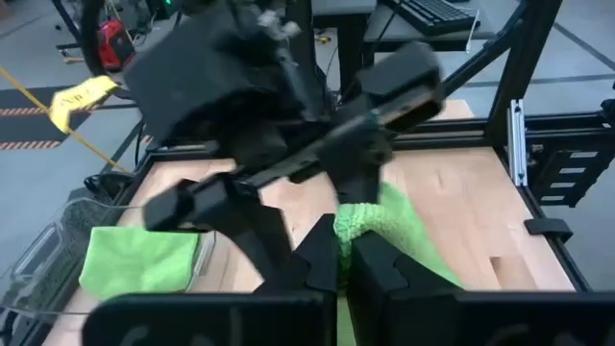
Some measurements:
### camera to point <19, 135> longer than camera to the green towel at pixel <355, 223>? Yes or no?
yes

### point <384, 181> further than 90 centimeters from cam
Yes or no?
no

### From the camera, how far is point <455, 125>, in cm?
65.2 centimeters

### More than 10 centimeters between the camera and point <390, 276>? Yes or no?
no

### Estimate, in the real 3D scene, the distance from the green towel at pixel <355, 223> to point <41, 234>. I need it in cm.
54.3 centimeters

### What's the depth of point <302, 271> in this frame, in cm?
6.6 centimeters

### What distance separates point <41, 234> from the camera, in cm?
44.8 centimeters

